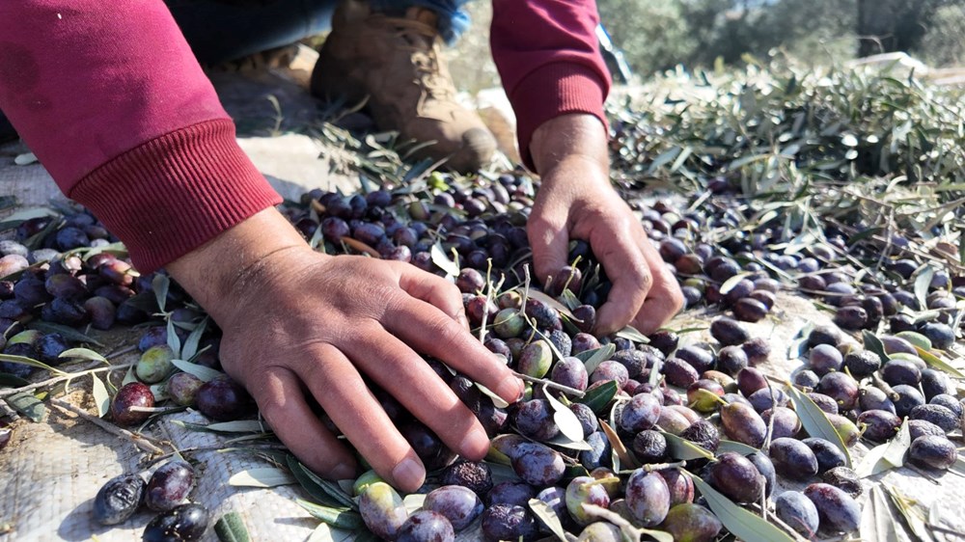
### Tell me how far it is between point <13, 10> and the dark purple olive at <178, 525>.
8.4 in.

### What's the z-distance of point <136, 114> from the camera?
13.7 in.

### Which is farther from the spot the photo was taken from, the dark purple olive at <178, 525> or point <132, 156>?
Point <132, 156>.

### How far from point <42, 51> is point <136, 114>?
1.7 in.

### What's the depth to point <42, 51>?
13.5 in.

